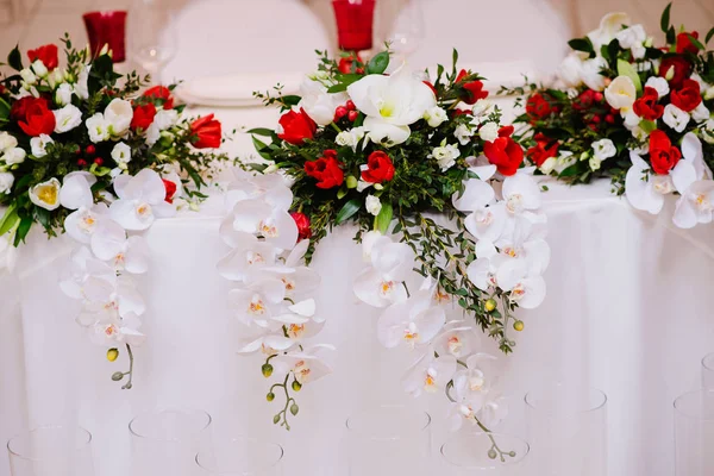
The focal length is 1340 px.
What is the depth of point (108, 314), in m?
1.961
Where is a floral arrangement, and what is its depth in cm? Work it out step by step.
Pixel: (401, 219)
Opposite edges: (315, 73), (501, 455)
Span in pixels = sqrt((501 - 315)^2 + (455 - 73)^2) = 425 px
Physical span ≈ 61.0 cm
Depth = focal length * physical span / span in pixels = 1340 * 61.0 / 425 = 192.3 cm
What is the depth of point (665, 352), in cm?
215.3
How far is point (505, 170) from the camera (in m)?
1.979
